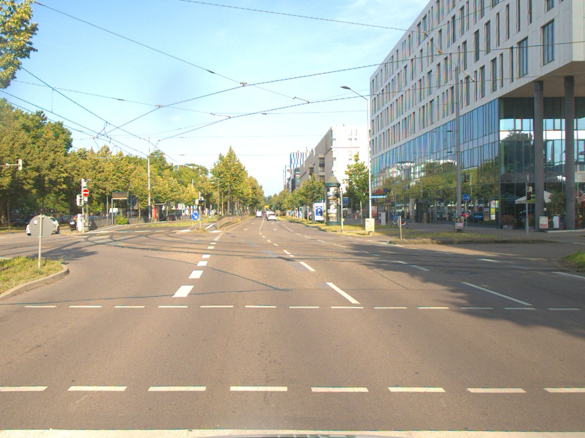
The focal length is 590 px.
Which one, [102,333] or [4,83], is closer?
[102,333]

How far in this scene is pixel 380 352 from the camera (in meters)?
6.59

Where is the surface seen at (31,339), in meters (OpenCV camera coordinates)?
(-3.13, 1.38, 6.99)

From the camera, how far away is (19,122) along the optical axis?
258 ft

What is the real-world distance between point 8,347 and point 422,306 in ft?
19.9

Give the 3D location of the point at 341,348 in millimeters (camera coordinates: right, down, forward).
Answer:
(549, 1394, 6681)

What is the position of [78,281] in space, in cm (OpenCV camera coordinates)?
(-463, 130, 1265)

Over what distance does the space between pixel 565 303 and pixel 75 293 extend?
28.7 ft

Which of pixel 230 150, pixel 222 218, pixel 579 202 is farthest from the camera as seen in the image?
pixel 230 150

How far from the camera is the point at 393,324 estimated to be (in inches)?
316

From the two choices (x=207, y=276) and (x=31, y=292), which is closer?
(x=31, y=292)

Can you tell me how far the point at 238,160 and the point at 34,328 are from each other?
69.5m

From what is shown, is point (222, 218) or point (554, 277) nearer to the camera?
point (554, 277)

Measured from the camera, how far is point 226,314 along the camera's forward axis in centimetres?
869

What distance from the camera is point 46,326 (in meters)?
7.81

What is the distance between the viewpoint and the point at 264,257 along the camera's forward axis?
19217 millimetres

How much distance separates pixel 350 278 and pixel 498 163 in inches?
1615

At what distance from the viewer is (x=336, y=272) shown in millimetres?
14552

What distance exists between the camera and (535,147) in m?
44.5

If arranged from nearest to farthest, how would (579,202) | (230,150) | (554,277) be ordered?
(554,277)
(579,202)
(230,150)

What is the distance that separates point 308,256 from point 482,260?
5.46m

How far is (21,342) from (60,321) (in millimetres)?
1294

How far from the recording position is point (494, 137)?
51418 millimetres
